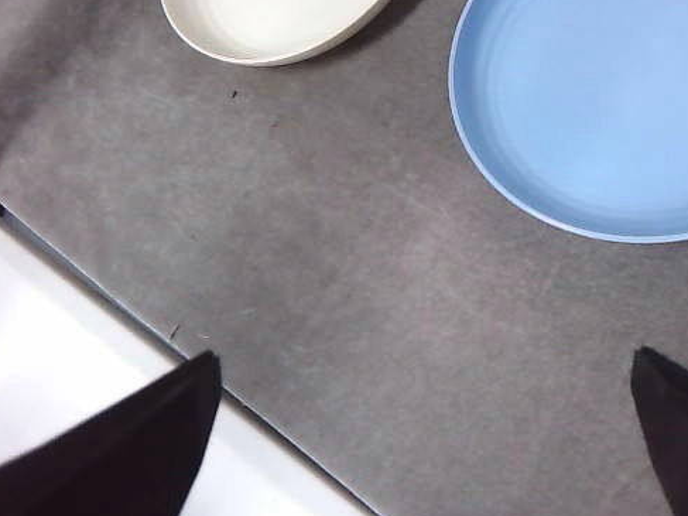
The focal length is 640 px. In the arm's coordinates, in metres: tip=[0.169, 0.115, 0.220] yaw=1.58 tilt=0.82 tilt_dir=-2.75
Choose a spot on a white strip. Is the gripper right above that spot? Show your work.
White strip: pixel (47, 361)
Spot straight below the gripper: (581, 431)
Gap right in the image ~ -0.330 m
Gap up in the image ~ 0.043 m
Image right, in the arm's axes = (cos(yaw), sin(yaw)) = (cos(1.58), sin(1.58)) = (-0.009, 1.000)
Image up, in the arm's axes = (-sin(yaw), cos(yaw)) = (-1.000, -0.009)
Move = gap right * image right + gap up * image up = -0.330 * (-0.009, 1.000) + 0.043 * (-1.000, -0.009) = (-0.040, -0.330) m
Target = tip + move = (0.169, 0.115) + (-0.040, -0.330) = (0.129, -0.215) m
Distance to move = sqrt((-0.040)**2 + (-0.330)**2) = 0.332 m
Lined up (within 0.02 m)? 0.332 >= 0.02, so no
